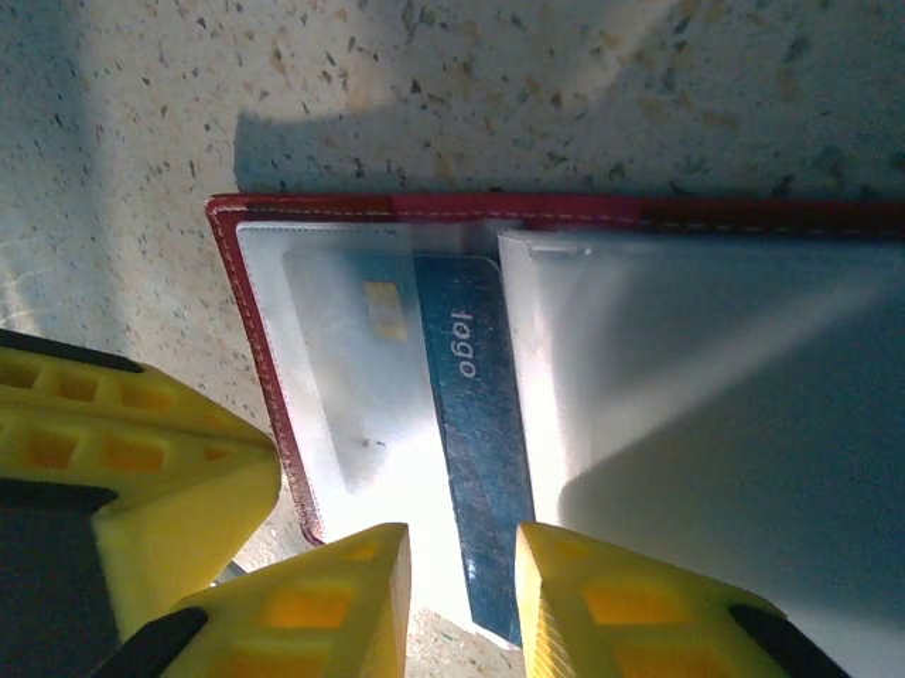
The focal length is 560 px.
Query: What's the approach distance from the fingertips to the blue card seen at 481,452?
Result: approx. 1.8cm
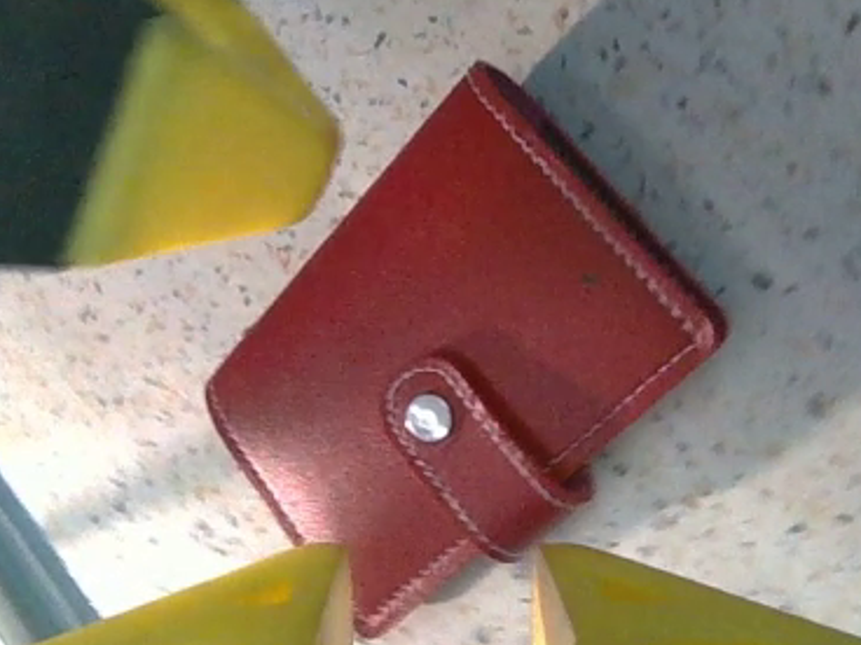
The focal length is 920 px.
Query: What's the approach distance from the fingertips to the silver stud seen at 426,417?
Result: approx. 7.9cm
